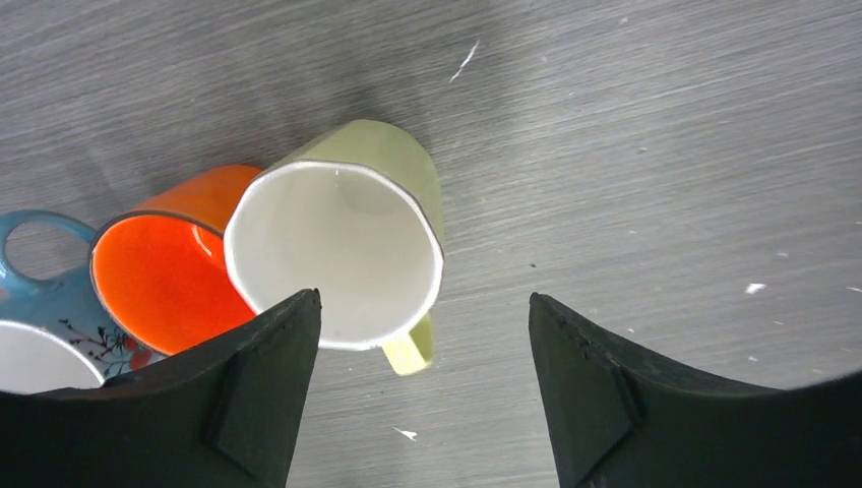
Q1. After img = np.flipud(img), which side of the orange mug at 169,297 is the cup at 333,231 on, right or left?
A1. right

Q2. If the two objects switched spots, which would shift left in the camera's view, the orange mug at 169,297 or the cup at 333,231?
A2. the cup

